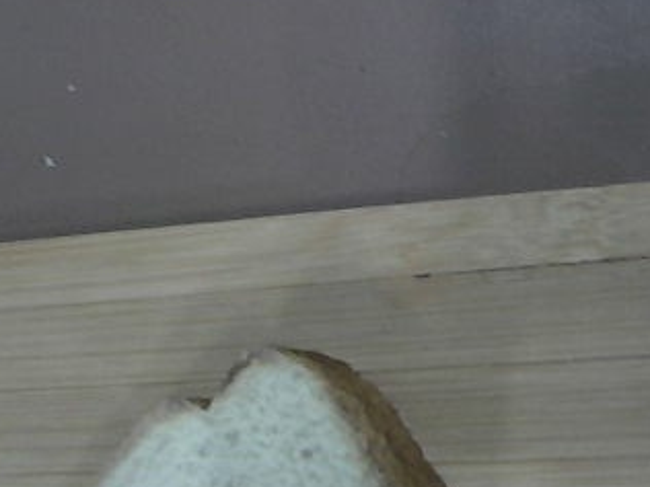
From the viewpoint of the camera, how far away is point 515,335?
0.765 ft

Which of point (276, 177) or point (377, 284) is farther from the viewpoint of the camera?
point (276, 177)

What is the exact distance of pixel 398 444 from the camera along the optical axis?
0.174 m

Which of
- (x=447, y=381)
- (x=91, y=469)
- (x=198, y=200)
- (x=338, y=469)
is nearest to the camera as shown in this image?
(x=338, y=469)

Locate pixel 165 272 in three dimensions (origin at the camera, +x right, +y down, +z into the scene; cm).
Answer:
(-4.4, 0.8, 26.6)

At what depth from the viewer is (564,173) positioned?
253 millimetres

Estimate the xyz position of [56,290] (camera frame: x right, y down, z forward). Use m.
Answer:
(-0.077, 0.013, 0.276)

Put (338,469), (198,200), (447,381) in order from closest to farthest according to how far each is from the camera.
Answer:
(338,469), (447,381), (198,200)

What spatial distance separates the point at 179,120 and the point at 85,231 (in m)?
0.045

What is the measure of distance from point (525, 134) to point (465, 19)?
0.039 metres

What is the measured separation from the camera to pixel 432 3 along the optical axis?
27.2 centimetres

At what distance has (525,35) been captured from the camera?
262 mm

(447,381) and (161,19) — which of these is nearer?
(447,381)

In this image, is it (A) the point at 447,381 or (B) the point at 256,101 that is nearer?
(A) the point at 447,381

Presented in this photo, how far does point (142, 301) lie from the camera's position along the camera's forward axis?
0.877 ft

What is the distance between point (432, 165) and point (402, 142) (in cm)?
1.1

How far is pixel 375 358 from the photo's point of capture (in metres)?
0.244

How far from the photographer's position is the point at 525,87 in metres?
0.260

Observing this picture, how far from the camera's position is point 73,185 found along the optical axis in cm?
30.1

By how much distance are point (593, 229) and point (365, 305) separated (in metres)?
0.061

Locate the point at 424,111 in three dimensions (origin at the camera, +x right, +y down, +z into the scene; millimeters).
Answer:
(28, -38, 268)

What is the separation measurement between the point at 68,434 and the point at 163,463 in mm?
89
